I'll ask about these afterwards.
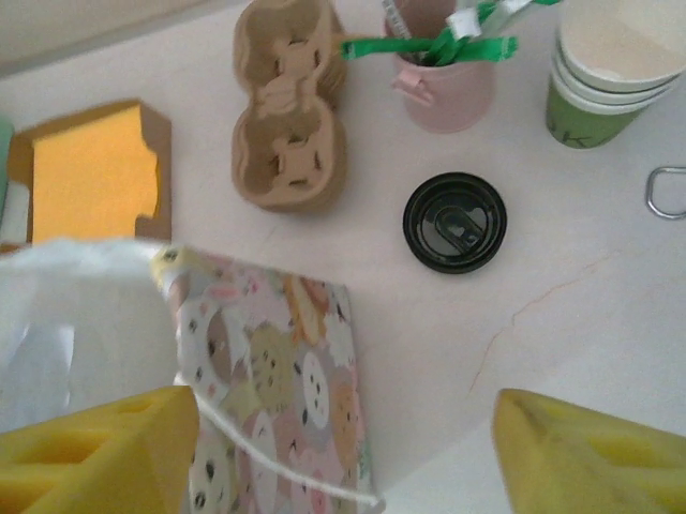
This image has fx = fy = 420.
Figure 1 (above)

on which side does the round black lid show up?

right

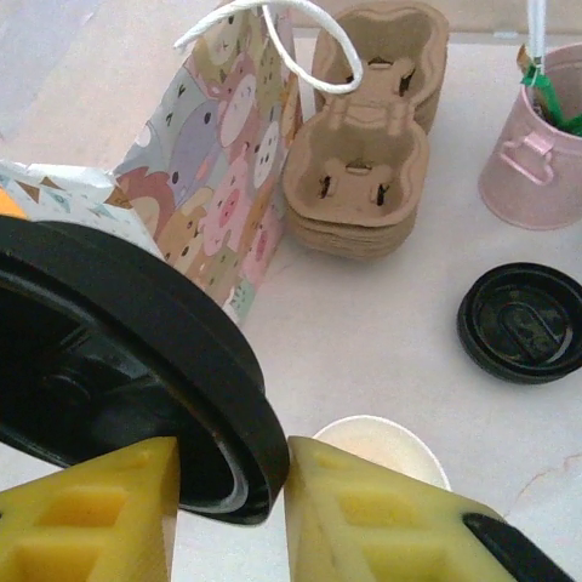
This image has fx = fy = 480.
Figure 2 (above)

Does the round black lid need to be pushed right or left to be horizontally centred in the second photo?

right

